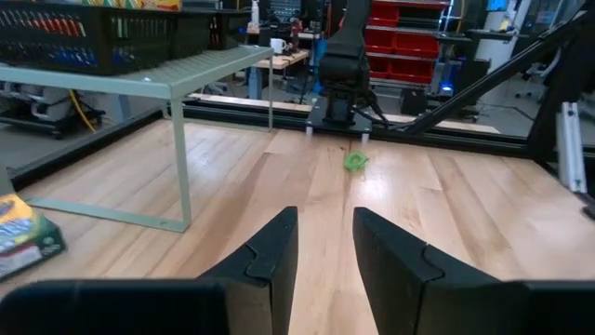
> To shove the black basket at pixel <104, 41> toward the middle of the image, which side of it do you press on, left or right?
left
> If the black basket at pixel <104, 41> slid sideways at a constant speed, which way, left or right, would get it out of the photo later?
right
